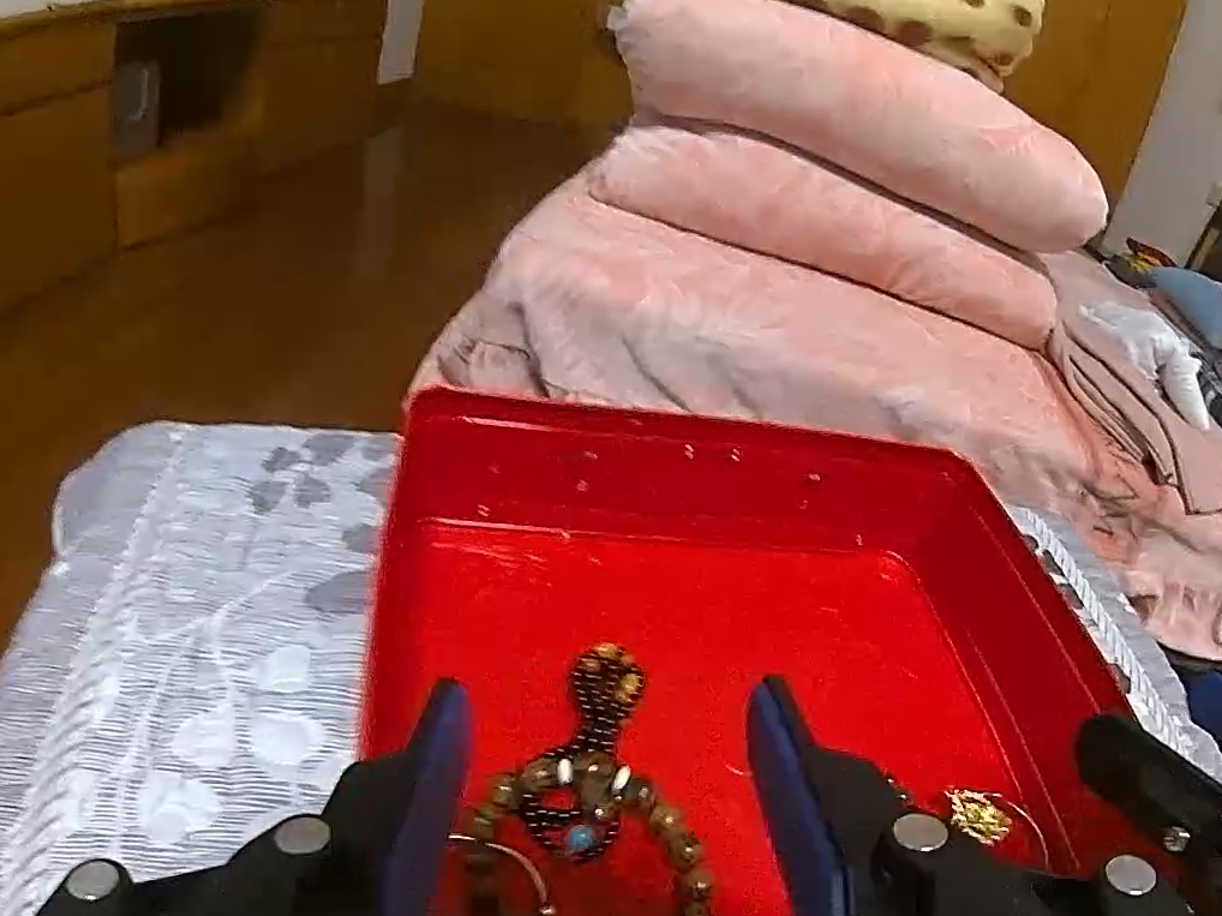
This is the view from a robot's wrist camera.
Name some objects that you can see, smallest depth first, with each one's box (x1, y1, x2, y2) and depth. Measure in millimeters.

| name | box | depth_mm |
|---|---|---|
| gold jewelry | [945, 788, 1049, 864] | 234 |
| pink folded blanket | [586, 121, 1056, 349] | 798 |

